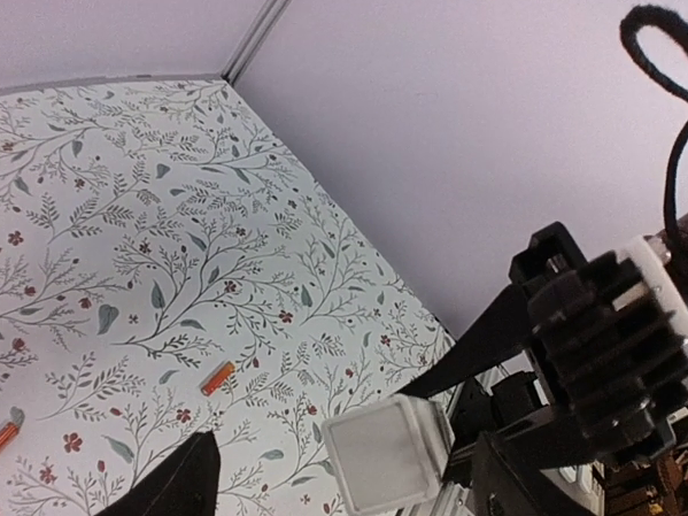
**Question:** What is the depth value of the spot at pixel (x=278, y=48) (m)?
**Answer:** 0.697 metres

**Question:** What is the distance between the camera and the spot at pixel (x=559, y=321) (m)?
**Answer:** 0.062 metres

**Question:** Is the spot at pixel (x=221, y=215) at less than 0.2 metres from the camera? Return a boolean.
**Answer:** false

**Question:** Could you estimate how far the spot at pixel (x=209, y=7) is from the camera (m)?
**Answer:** 0.550 metres

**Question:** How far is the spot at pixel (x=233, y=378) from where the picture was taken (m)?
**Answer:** 0.368 metres

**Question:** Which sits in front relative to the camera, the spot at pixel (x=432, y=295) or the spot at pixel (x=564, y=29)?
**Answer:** the spot at pixel (x=564, y=29)

